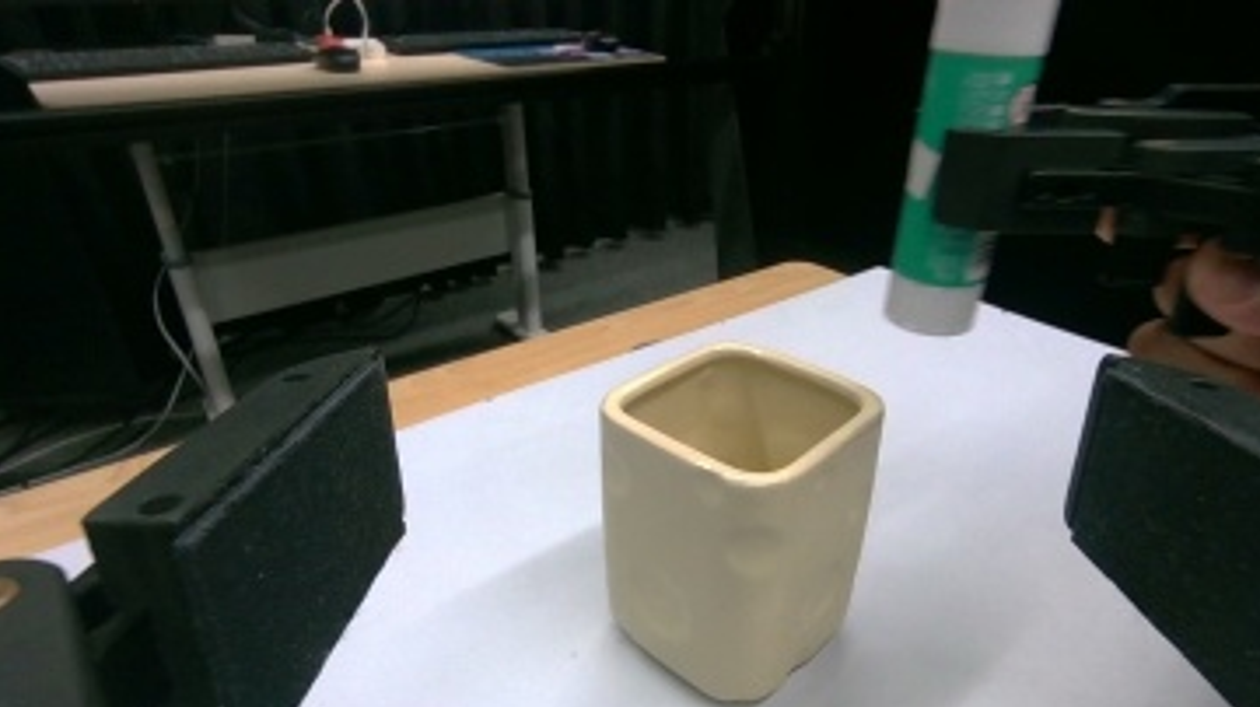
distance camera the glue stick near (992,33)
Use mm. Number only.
176
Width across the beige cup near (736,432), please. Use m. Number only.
0.095
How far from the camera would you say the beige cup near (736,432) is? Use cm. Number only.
32.2
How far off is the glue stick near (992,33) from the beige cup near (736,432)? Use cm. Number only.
18.1
